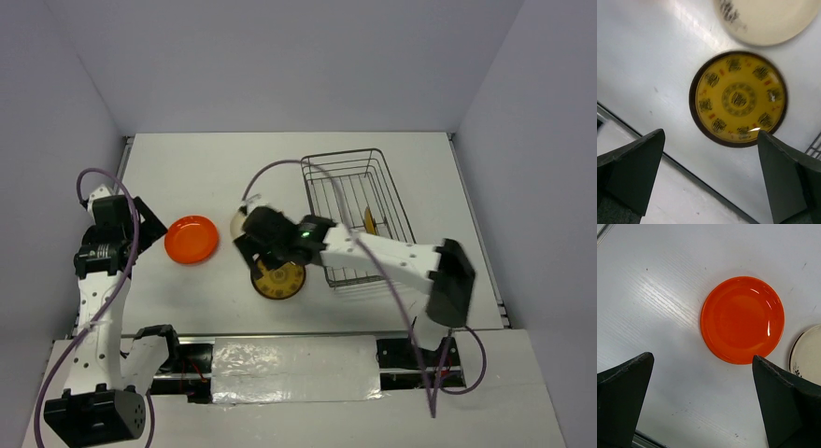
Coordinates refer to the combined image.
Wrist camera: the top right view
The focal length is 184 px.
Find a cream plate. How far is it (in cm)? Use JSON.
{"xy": [769, 18], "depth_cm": 26.2}
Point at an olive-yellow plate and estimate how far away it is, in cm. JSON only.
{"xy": [737, 98], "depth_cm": 29.6}
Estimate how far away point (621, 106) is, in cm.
32.1
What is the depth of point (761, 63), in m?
0.280
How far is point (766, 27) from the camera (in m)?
0.264
